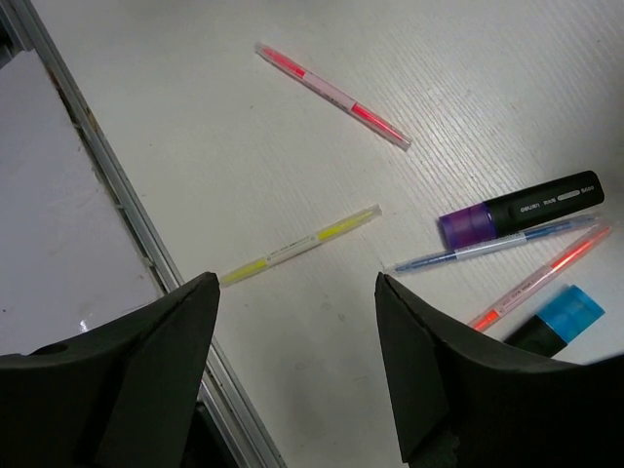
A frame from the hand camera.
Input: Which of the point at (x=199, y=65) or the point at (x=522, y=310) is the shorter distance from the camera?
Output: point at (x=522, y=310)
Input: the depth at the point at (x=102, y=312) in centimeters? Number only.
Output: 35.5
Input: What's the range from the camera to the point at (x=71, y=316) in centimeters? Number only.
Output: 36.3
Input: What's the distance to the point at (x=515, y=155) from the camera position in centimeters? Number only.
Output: 27.4
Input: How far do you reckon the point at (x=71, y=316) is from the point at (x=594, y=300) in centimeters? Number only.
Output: 44.0
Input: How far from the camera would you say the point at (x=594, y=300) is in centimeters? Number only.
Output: 26.2
